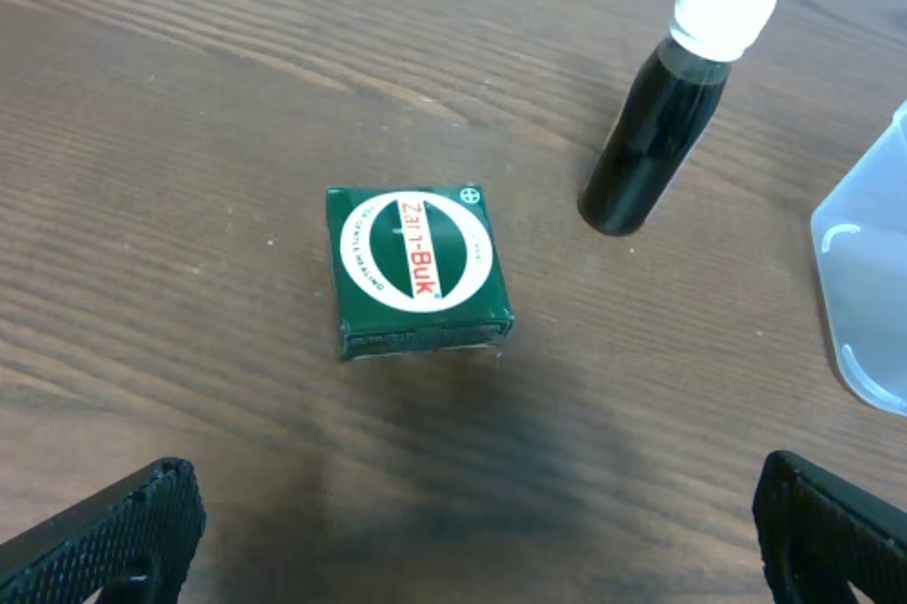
Question: Not the length, the width: how wide is the small green box? Roughly is fine.
Answer: To fit around the small green box, the fingers should spread 6 centimeters.

